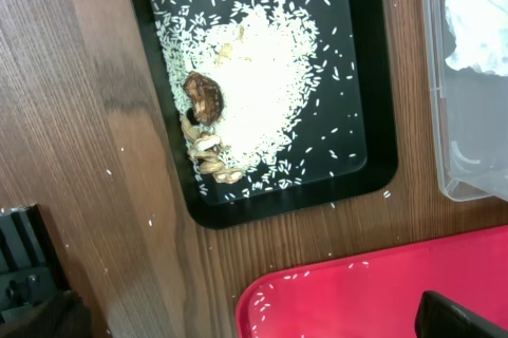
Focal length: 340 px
The gripper's remaining advance to be level with the red tray at (326, 314) is 0.21 meters.
In the wrist camera image, pointing straight at the red tray at (326, 314) requires the gripper to move down.
Right now, the black tray at (363, 174) is 0.27 meters from the gripper tips.
The horizontal offset in the image from the tool tip to the red tray at (326, 314) is 0.08 meters right.
